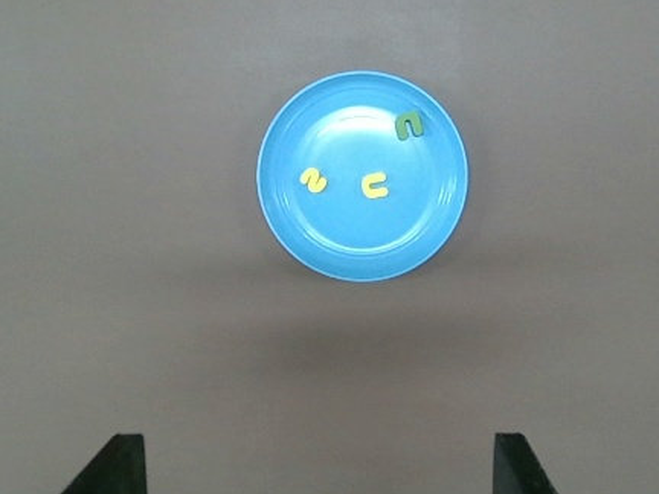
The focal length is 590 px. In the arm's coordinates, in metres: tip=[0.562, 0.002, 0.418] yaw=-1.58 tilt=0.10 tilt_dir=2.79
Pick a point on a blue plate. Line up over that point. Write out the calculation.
Blue plate: at (362, 174)
Spot straight below the gripper: (361, 210)
Offset right in the image ≈ 0.001 m
Offset up in the image ≈ 0.035 m
Image right, in the arm's axes = (cos(yaw), sin(yaw)) = (cos(-1.58), sin(-1.58)) = (-0.009, -1.000)
Image up, in the arm's axes = (-sin(yaw), cos(yaw)) = (1.000, -0.009)
Move = offset right × image right + offset up × image up = 0.001 × (-0.009, -1.000) + 0.035 × (1.000, -0.009) = (0.035, -0.001) m
Target = tip + move = (0.562, 0.002) + (0.035, -0.001) = (0.597, 0.001) m
Length of the move = √(0.035² + (-0.001)²) = 0.035 m
Lined up already (within 0.02 m)? 0.035 ≥ 0.02, so no
